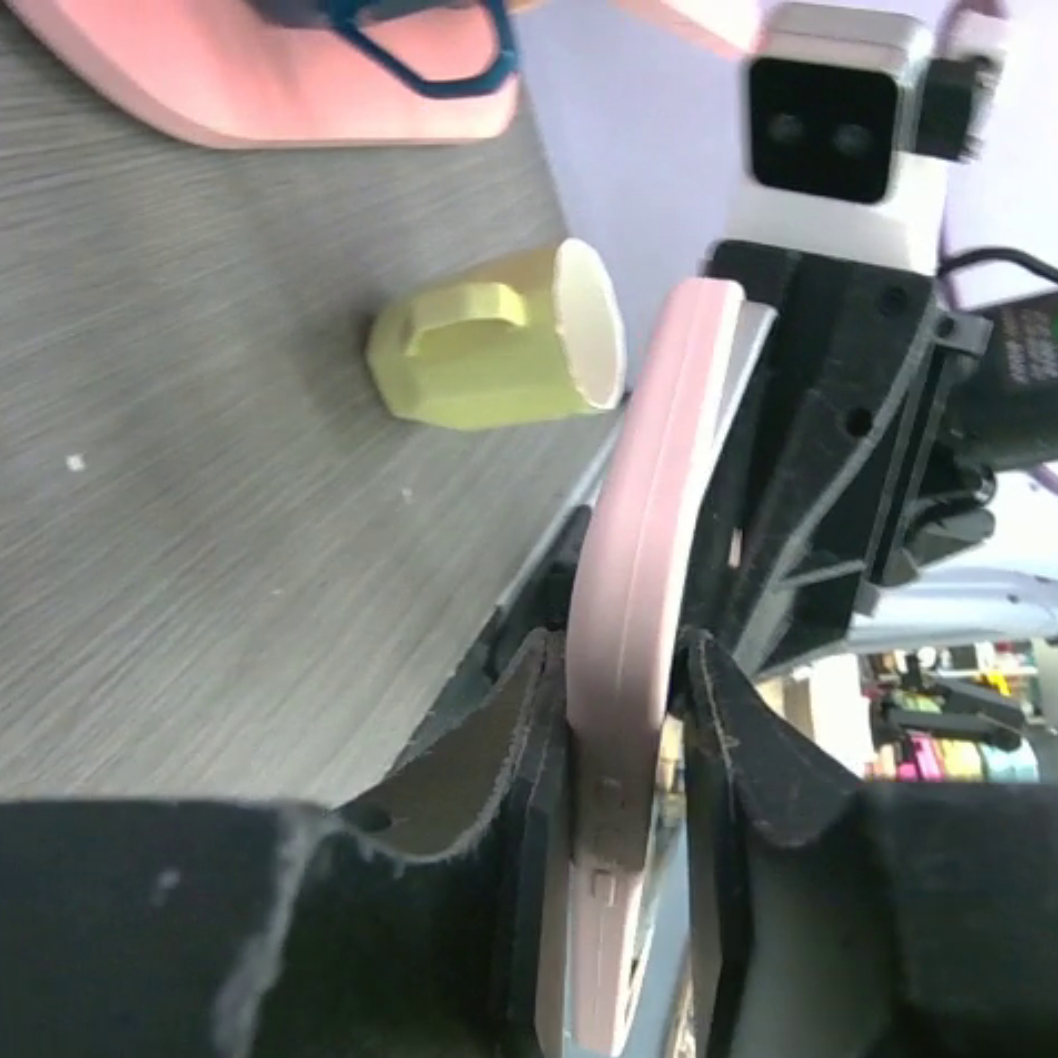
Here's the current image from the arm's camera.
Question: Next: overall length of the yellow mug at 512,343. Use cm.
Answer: 12.7

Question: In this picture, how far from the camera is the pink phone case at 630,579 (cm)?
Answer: 9.6

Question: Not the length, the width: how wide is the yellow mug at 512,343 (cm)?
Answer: 7.5

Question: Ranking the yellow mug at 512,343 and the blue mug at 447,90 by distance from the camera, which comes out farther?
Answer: yellow mug

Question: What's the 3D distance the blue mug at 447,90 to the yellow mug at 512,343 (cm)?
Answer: 10.4

